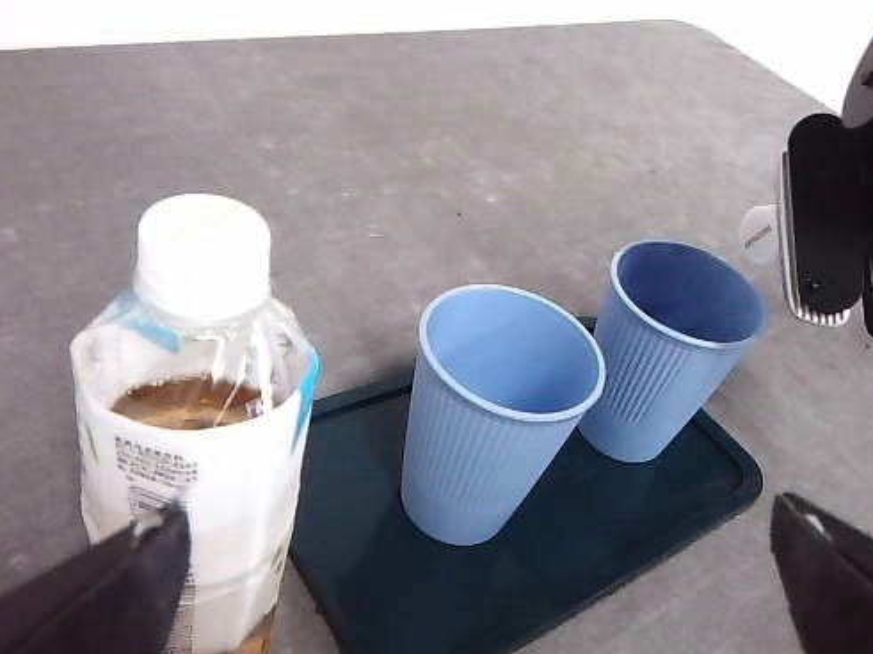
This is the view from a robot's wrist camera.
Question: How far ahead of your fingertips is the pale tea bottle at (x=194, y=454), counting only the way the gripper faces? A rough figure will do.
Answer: 0.07 meters

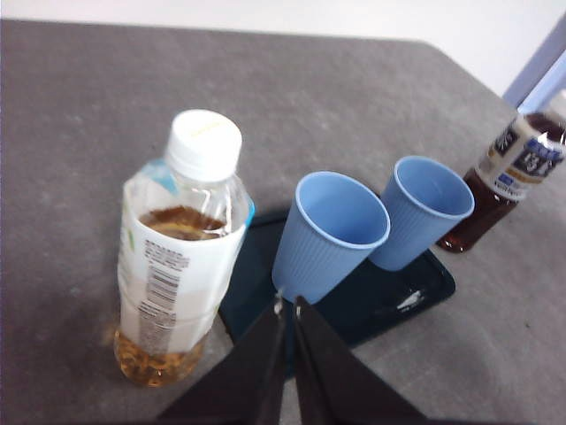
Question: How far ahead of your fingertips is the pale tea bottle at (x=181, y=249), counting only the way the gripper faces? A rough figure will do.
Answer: 0.06 meters

